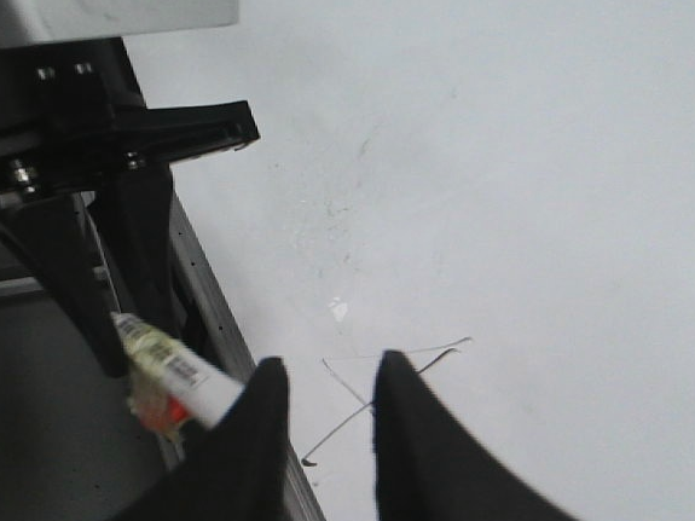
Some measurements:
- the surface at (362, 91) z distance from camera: 449 mm
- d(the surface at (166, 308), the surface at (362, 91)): 284 mm
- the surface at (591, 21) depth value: 387 mm
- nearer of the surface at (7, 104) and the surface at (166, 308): the surface at (7, 104)
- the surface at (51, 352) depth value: 1312 mm
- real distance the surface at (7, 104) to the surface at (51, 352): 1277 mm
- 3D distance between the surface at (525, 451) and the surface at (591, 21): 274 mm
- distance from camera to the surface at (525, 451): 314 mm
